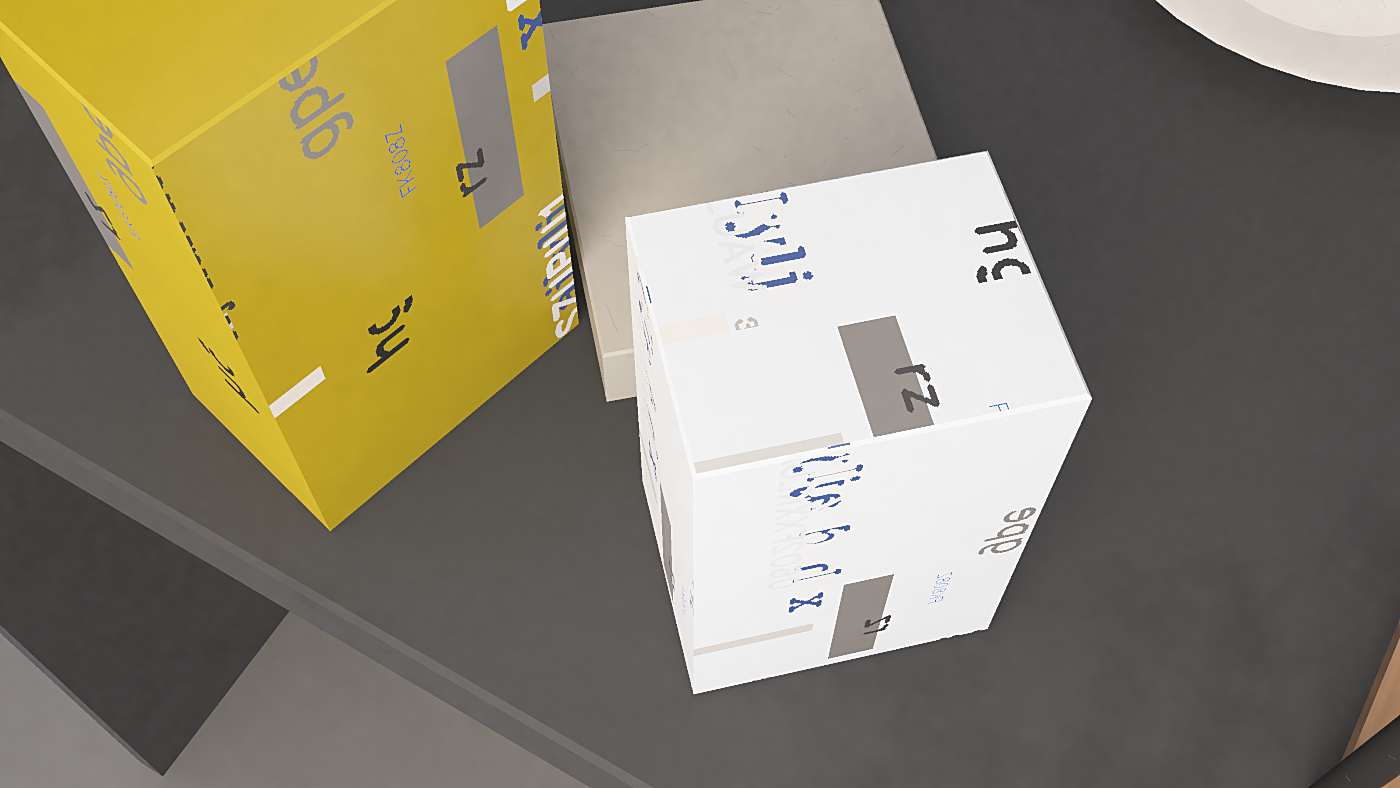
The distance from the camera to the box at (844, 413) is 28cm.
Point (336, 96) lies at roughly 30cm from the camera.
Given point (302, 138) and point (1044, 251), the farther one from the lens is point (1044, 251).
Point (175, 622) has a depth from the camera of 96cm.
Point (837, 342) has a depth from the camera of 29cm.
